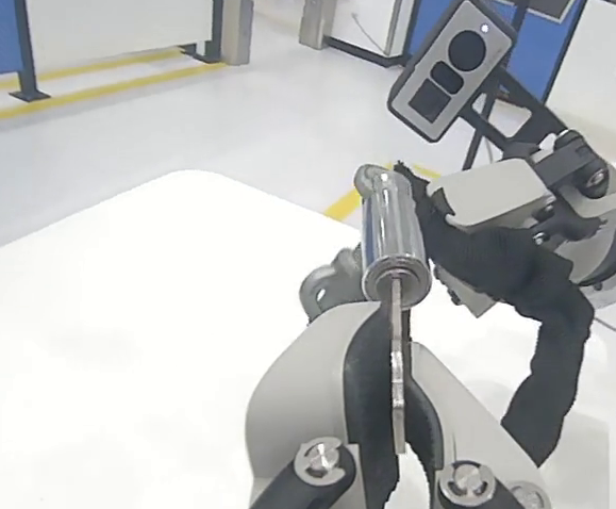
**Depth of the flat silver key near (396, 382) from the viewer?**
about 11.3 centimeters

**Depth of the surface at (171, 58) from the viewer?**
about 361.5 centimeters

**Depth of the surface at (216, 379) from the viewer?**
about 41.6 centimeters

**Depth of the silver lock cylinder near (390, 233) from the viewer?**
about 14.0 centimeters

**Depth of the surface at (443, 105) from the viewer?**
about 26.4 centimeters

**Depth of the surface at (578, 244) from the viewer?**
about 22.3 centimeters

